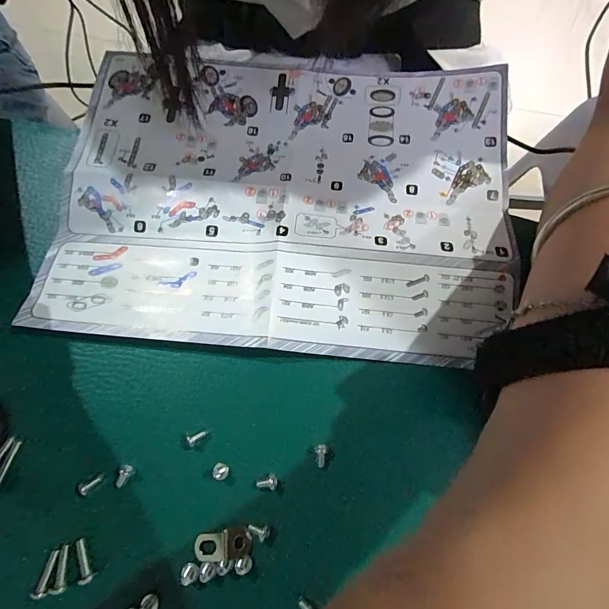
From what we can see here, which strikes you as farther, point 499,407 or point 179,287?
point 179,287

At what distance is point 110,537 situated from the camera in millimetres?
139

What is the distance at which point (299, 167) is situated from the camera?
191 mm

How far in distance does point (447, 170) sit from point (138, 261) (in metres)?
0.17

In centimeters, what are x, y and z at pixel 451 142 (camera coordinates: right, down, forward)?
(8.1, -8.9, 19.3)

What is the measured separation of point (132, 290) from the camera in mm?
167

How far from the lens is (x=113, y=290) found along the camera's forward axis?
6.58 inches

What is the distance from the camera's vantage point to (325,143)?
0.20 m

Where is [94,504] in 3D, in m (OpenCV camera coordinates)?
(-0.086, 0.082, 0.143)

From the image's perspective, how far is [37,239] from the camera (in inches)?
7.16

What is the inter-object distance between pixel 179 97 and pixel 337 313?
0.15 m

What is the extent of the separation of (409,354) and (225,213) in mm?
113

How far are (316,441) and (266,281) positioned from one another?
75 millimetres

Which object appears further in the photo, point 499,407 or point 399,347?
point 399,347

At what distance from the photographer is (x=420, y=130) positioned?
19.6 cm

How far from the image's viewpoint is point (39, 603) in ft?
0.42

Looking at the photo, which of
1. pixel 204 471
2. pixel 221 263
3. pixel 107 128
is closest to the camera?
pixel 204 471

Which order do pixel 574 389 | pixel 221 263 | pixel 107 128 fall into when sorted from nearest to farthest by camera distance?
1. pixel 574 389
2. pixel 221 263
3. pixel 107 128

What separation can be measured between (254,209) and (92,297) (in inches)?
3.48

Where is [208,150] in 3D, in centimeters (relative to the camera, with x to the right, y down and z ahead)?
(-5.3, -8.5, 19.4)

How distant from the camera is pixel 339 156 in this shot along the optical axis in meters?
0.19

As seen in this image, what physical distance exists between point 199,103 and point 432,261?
0.16 metres

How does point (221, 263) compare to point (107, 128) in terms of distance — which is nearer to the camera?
point (221, 263)
